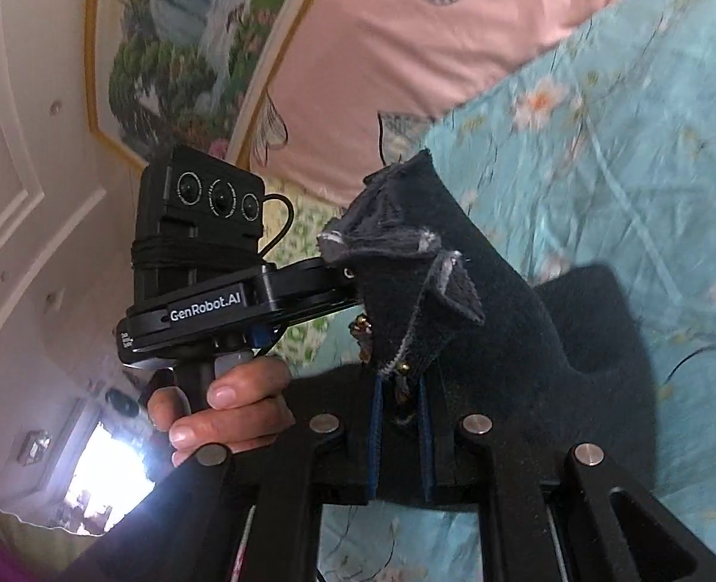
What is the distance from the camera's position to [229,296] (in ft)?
0.432

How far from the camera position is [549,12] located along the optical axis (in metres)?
0.363

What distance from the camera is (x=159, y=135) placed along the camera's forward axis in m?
1.315

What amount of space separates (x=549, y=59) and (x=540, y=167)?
218 mm

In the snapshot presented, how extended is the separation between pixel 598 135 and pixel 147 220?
1.161 ft

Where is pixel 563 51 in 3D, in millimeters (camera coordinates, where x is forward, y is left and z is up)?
(370, -282, 333)

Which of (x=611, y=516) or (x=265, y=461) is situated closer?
(x=611, y=516)

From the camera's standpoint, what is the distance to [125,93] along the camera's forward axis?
1172mm

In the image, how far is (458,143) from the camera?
1.796ft

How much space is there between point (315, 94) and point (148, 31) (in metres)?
0.872

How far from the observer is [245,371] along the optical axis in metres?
0.156

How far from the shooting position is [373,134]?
2.207 feet

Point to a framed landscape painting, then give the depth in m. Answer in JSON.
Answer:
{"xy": [203, 2], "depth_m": 0.753}

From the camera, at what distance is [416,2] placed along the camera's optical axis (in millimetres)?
438

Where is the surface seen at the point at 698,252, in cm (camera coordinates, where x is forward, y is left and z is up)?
(12.0, -16.6, 1.4)

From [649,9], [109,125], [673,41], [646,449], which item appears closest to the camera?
[646,449]

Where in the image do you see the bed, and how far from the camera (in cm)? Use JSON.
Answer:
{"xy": [707, 263], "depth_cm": 11.2}

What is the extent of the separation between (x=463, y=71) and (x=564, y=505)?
610 mm

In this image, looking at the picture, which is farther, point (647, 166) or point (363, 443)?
point (647, 166)

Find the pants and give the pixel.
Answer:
(424, 283)
